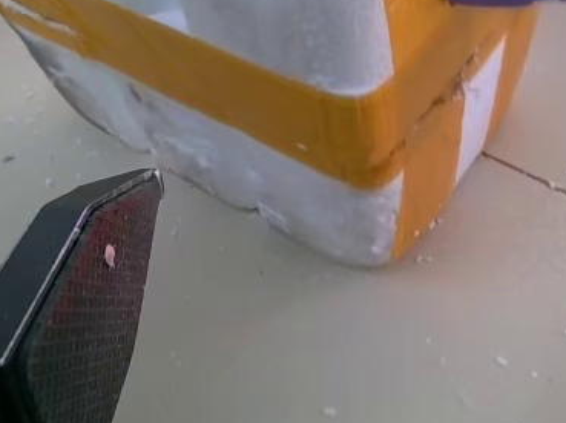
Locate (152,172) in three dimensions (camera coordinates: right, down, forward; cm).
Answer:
(-2.2, -0.7, 10.4)

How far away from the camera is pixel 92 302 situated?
73 mm

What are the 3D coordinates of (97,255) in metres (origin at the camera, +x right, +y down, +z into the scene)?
(-0.023, 0.005, 0.076)

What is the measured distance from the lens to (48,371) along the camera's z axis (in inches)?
2.49

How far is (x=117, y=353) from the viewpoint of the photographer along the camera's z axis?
8.1 centimetres

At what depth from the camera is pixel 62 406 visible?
0.218ft

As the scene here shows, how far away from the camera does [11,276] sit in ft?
0.22

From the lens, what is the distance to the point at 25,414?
0.06 meters

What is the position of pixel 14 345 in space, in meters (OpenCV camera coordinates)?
(-0.026, 0.013, 0.059)

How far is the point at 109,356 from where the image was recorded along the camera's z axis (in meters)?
0.08

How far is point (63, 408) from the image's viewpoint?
6.7 centimetres

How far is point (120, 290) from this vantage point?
0.08 meters
